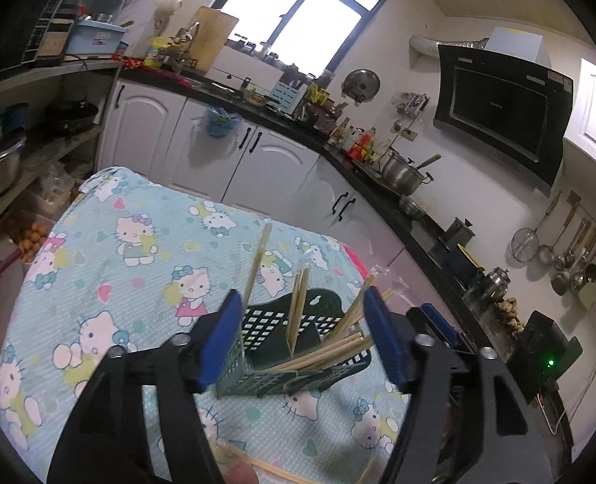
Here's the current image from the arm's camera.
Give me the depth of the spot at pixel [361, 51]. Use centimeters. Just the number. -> 139.9
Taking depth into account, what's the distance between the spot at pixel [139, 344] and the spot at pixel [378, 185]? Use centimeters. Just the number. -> 105.5
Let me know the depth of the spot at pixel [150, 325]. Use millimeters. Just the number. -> 262
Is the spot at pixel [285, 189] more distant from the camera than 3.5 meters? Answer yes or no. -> No.
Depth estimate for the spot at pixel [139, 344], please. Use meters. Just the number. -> 0.233
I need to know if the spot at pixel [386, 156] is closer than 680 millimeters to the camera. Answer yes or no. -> No.
